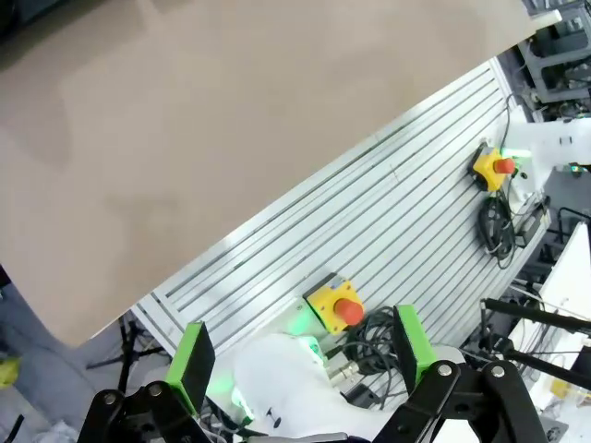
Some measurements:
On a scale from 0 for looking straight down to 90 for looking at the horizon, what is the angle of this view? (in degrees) 23
